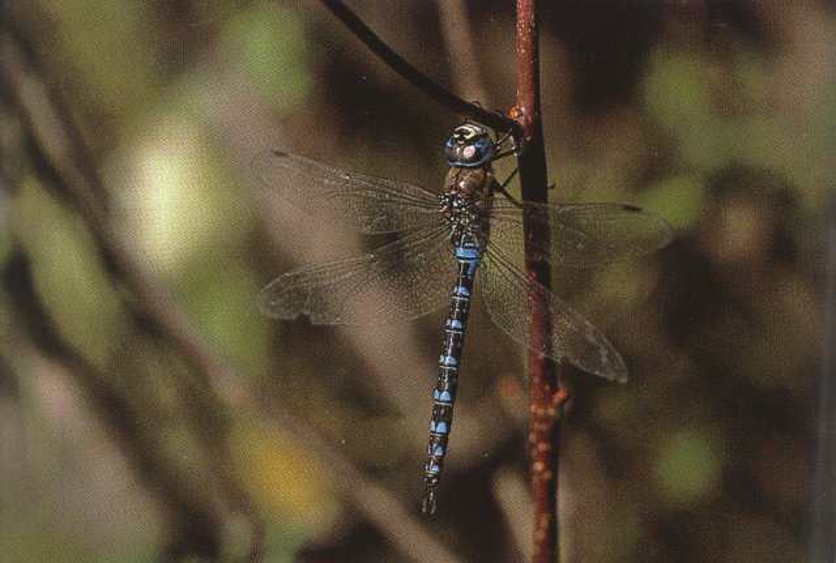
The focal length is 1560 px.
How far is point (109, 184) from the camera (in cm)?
26.6
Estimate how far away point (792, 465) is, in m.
0.26
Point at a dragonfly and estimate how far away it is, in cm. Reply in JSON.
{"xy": [450, 260], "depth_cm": 25.5}
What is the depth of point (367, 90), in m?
0.26
